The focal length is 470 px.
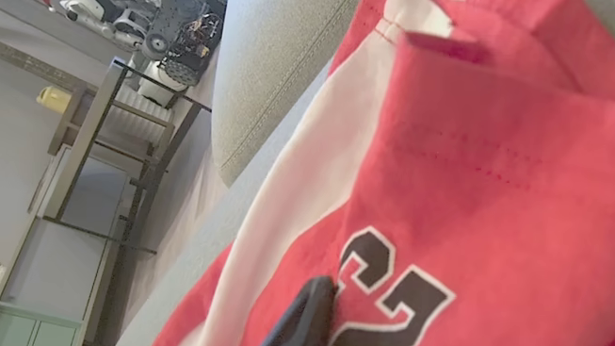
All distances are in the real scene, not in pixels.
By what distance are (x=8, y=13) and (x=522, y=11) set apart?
437.3cm

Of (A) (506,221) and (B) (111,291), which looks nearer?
(A) (506,221)

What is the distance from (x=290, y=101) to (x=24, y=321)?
2124 millimetres

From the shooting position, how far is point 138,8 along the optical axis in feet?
11.53

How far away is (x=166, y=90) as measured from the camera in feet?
12.25

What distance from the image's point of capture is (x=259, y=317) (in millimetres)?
158

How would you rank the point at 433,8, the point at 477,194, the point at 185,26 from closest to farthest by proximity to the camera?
the point at 477,194, the point at 433,8, the point at 185,26

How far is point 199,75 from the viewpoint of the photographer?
3385 millimetres

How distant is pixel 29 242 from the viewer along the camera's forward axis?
243.9cm

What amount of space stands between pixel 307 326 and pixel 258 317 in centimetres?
7.5

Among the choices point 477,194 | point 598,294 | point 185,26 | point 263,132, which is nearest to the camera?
point 598,294

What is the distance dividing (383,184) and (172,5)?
137.38 inches

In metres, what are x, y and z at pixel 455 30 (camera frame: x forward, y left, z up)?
(0.129, -0.040, 0.039)

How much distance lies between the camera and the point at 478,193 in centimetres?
8.2

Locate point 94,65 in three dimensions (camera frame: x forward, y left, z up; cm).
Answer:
(390.0, 147.8, 73.8)

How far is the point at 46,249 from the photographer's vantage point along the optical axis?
245.1 cm

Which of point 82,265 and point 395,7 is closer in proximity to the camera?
point 395,7

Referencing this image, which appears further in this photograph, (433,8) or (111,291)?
(111,291)

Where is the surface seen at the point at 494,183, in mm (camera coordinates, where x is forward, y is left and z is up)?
(80, -33, -1)

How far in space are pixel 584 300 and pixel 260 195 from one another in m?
0.12

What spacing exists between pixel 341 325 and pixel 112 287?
122.16 inches

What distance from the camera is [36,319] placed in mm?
2187

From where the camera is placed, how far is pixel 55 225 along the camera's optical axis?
257.5 cm
